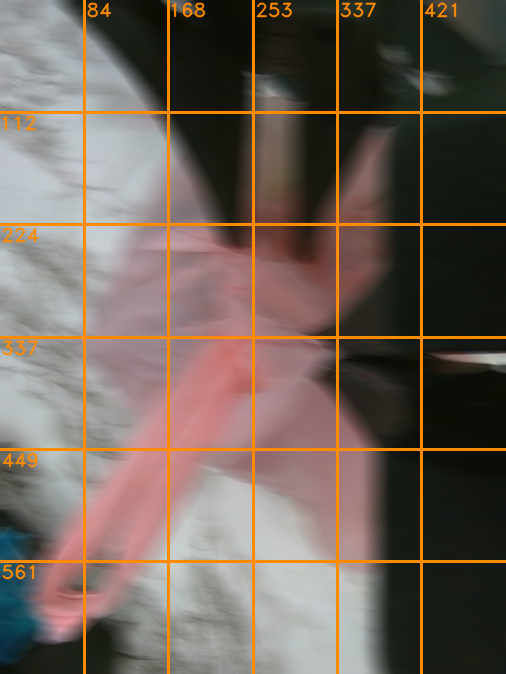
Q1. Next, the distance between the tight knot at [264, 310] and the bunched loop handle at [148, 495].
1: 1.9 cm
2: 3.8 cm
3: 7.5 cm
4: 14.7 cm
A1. 3

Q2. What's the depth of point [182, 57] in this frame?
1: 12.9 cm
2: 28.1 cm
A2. 1

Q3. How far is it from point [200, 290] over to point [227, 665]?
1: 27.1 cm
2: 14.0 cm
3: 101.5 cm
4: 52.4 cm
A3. 1

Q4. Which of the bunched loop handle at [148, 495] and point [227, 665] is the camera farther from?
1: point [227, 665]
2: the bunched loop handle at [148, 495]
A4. 1

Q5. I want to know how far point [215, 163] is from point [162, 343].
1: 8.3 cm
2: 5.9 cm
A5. 1

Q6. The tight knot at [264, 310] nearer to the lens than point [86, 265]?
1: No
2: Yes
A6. 2

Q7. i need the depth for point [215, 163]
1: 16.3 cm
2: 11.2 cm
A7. 1

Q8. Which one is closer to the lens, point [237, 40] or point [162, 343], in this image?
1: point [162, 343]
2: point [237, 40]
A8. 2

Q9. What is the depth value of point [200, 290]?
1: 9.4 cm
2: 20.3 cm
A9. 2

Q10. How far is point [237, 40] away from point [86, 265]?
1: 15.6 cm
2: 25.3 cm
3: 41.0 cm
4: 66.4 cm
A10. 2

